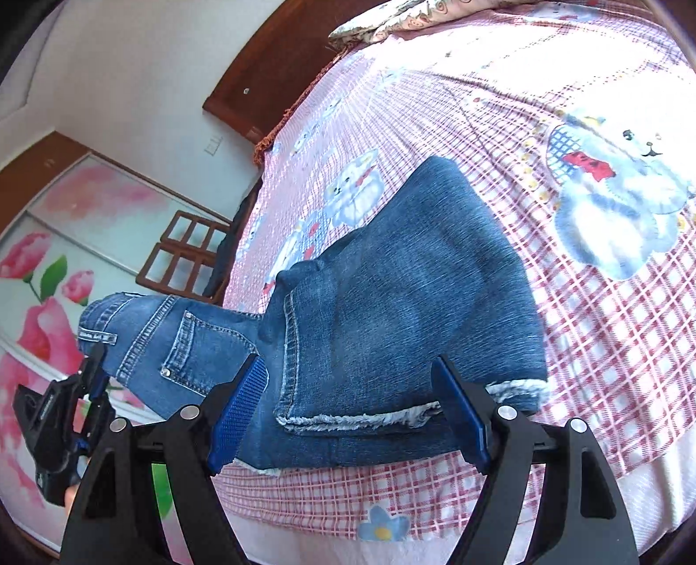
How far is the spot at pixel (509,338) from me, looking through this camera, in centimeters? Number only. 10.8
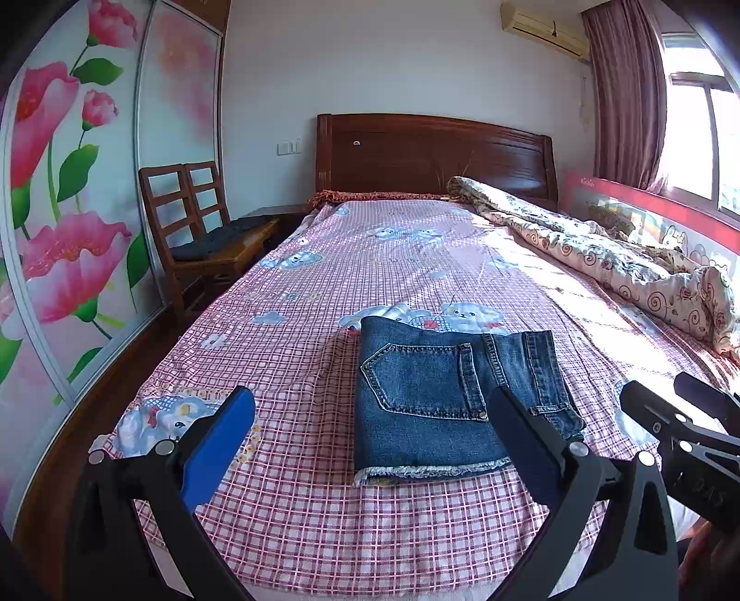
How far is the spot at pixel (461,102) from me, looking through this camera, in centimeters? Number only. 157.0
